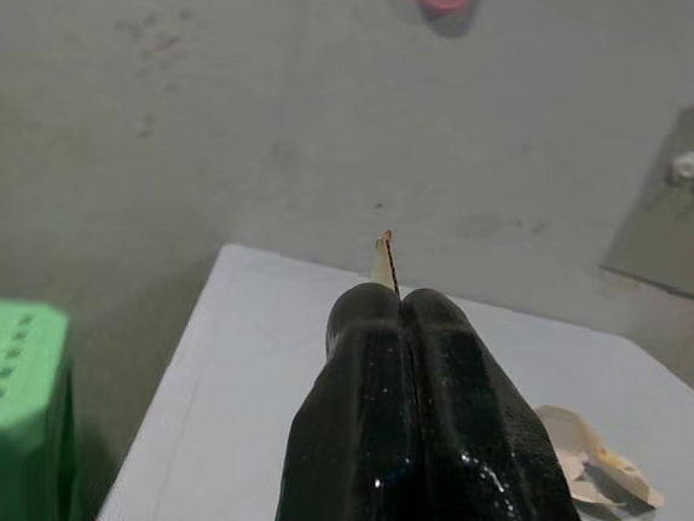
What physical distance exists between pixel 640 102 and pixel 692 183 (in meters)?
0.181

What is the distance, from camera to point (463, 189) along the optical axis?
837 millimetres

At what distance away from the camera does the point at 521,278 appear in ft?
2.878

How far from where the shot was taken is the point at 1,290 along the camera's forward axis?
2.686 feet

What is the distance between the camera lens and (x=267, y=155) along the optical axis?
79.9 centimetres

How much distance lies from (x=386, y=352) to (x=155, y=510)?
27.9 centimetres

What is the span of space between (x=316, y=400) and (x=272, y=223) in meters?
0.785

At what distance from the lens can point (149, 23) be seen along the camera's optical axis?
2.271 ft

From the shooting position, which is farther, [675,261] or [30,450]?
[675,261]

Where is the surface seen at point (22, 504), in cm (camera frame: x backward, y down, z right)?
(-52.8, 26.1, -34.6)

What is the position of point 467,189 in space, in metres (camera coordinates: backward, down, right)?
(-0.837, -0.121, 0.208)

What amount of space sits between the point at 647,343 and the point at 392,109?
2.229 ft

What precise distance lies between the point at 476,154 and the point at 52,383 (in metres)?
0.695

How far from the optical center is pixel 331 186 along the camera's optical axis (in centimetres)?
83.0

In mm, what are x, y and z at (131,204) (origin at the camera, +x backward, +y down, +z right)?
(-810, -89, -349)

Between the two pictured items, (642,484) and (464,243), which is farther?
(464,243)

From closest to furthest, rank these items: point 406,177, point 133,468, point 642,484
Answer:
point 133,468
point 642,484
point 406,177

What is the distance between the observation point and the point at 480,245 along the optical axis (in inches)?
33.78

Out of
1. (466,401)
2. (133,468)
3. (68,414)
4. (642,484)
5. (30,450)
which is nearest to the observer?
(466,401)

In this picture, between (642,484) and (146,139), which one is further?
(146,139)

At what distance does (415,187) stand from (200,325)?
46.6 centimetres

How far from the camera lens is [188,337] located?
477 mm

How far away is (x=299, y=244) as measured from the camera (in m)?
0.849
